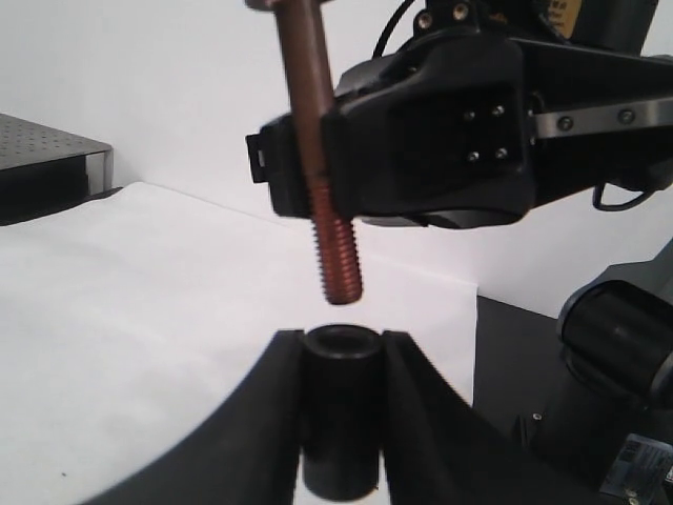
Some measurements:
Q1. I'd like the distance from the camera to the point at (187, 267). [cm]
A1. 64

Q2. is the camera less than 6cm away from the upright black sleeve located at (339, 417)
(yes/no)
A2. no

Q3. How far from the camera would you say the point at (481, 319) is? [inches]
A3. 27

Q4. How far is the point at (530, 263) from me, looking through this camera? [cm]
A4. 70

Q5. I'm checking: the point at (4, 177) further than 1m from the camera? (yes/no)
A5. no

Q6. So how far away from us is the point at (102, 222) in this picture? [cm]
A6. 70

